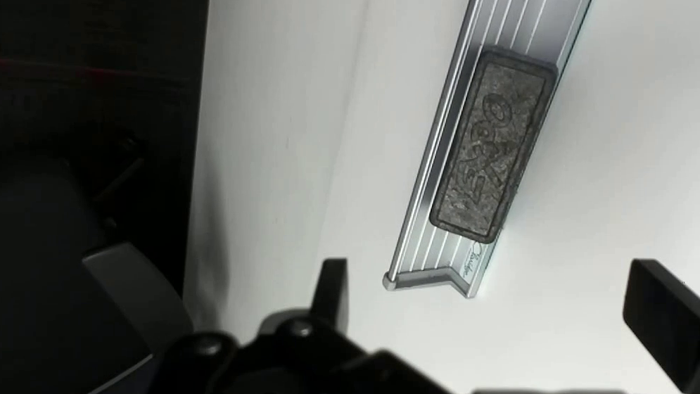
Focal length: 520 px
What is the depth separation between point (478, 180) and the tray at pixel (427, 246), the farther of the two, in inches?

About 2.4 inches

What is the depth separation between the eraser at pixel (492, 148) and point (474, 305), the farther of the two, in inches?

About 3.4 inches

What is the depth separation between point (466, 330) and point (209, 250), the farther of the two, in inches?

About 39.9 inches

